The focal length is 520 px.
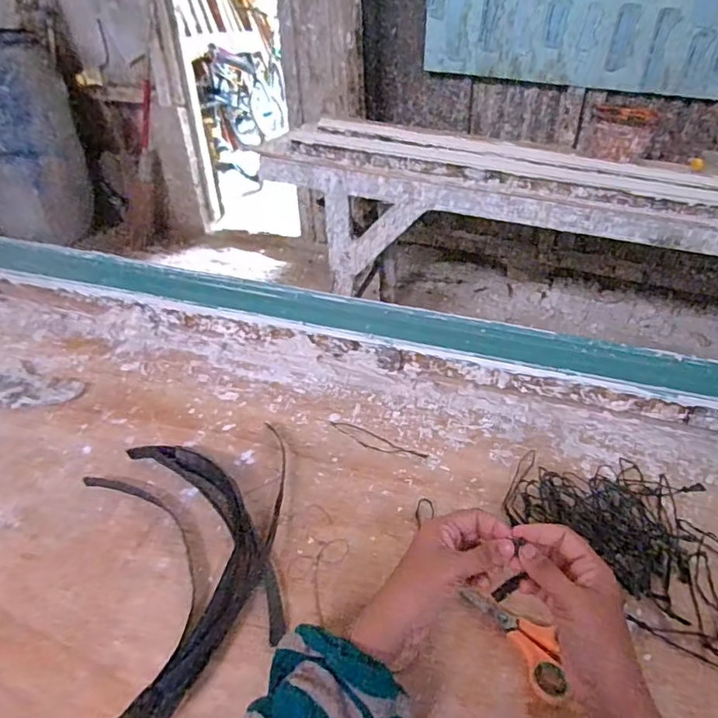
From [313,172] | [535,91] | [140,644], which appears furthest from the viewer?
[535,91]

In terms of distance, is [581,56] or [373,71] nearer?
[581,56]

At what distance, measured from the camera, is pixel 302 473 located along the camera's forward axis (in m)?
0.59

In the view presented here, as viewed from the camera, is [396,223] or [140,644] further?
[396,223]

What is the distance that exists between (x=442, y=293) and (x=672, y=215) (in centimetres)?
120.8

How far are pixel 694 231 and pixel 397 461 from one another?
1.17m

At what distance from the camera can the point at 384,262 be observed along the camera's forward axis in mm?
2294

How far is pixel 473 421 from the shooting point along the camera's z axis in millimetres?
646

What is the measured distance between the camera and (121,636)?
454 mm

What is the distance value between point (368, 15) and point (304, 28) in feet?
0.90

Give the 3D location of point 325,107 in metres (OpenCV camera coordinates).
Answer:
(-0.127, -1.090, 2.268)

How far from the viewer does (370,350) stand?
72.7 cm

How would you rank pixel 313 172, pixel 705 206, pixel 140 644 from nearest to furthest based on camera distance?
pixel 140 644 < pixel 705 206 < pixel 313 172

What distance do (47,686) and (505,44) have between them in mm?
2341

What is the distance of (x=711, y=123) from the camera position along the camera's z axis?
187.8cm

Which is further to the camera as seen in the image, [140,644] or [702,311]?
[702,311]

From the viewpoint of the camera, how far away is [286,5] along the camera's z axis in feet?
7.28

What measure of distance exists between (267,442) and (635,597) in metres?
0.42

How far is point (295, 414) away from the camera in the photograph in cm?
66.5

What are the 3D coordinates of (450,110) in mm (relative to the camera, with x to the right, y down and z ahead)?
(425, -1122, 2283)

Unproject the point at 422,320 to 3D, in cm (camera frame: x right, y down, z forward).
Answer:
(9.6, -5.5, 73.7)

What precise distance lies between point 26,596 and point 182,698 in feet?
0.57

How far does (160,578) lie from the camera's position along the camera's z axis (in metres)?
0.50
